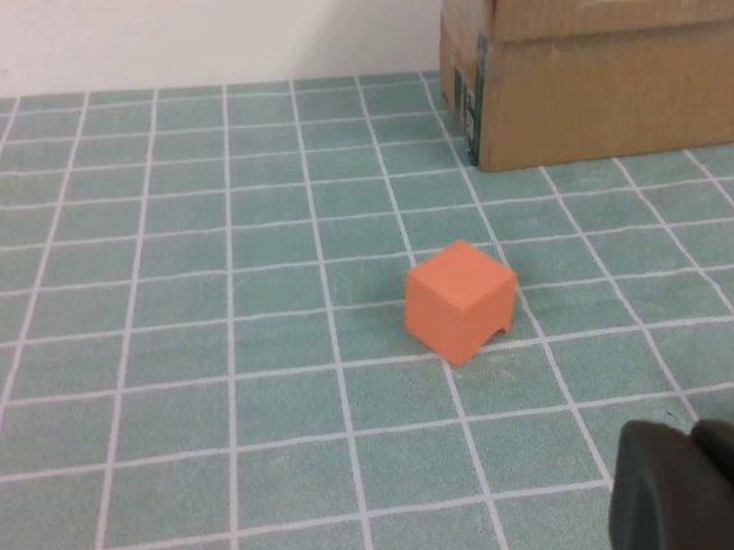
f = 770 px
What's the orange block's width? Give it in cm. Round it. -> Approximately 5 centimetres.
